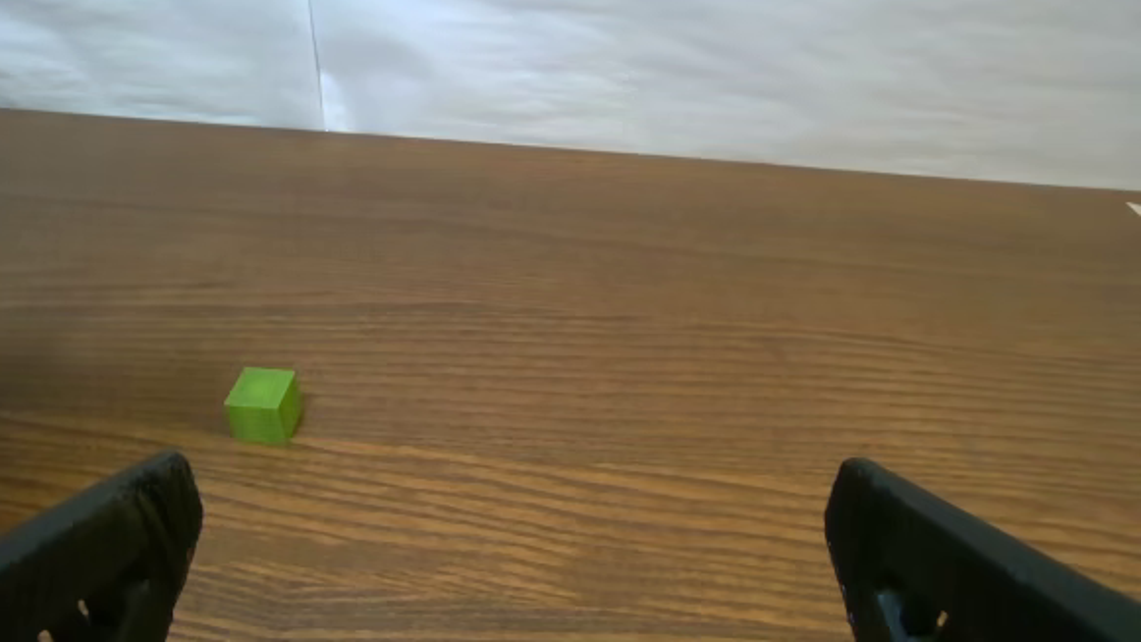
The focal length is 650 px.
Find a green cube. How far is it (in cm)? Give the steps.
Position in the image: (262, 407)
Endpoints: (224, 405), (303, 405)
Size in pixels = 303 - 224 = 79 px
Physical size: about 3.7 cm
Distance from the camera = focal length * physical size / size in pixels = 650 * 3.7 / 79 = 30.4 cm
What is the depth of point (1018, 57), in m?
0.561
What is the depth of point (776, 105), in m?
0.603
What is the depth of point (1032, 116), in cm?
59.1
